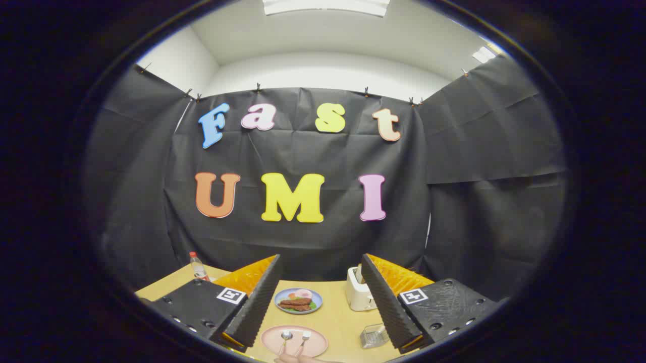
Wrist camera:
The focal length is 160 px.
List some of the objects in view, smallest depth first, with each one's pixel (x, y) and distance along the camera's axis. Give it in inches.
white toaster: [359, 296], 16.7 in
orange letter: [204, 180], 30.8 in
blue letter: [214, 119], 32.9 in
yellow letter: [306, 194], 34.6 in
pink letter: [263, 120], 35.3 in
pink letter: [373, 210], 35.6 in
yellow letter: [330, 119], 38.4 in
orange letter: [384, 116], 40.6 in

